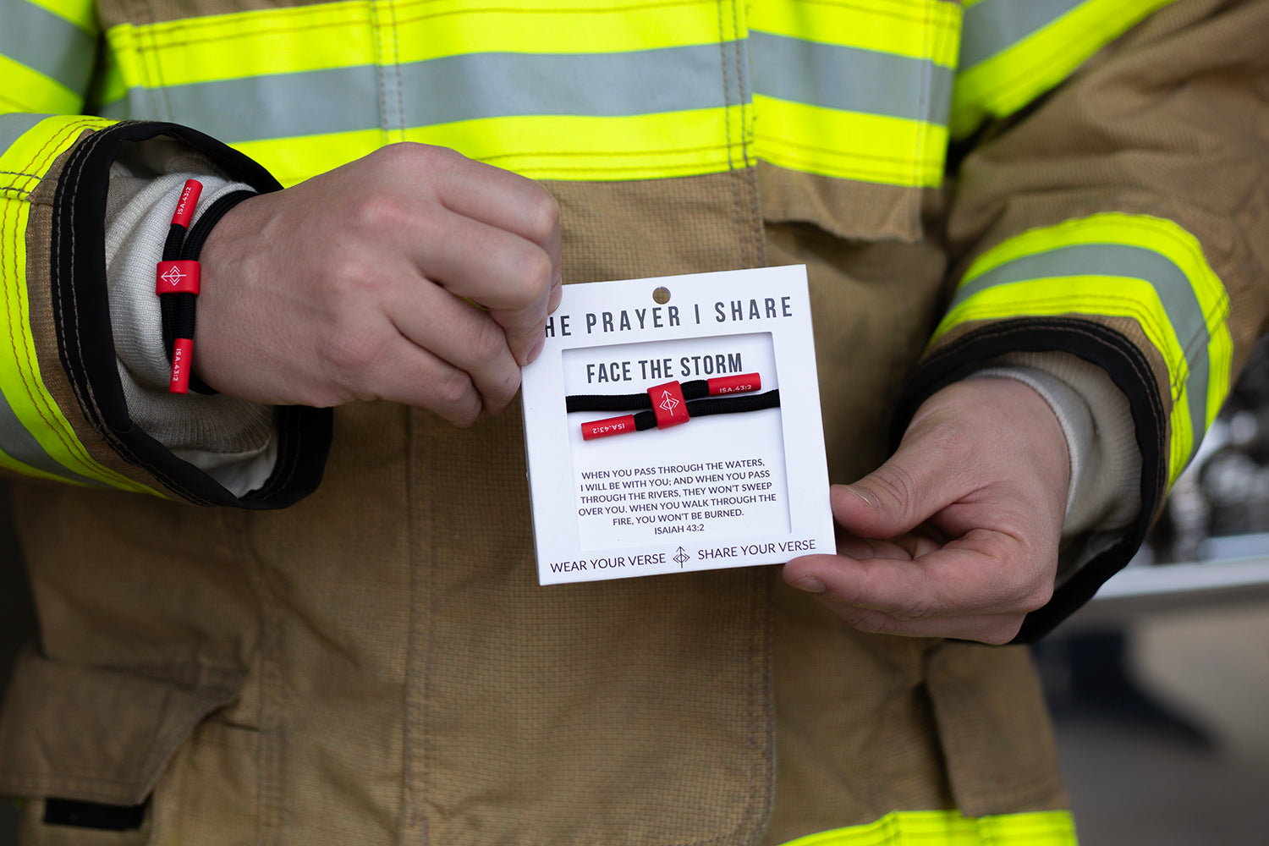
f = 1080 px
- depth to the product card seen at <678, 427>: 35.1 cm
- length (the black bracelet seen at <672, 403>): 6.8 cm
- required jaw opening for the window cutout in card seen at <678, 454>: 6.9 cm
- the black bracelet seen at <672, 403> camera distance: 34.6 cm
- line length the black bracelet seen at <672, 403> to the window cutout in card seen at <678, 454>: 1.7 cm
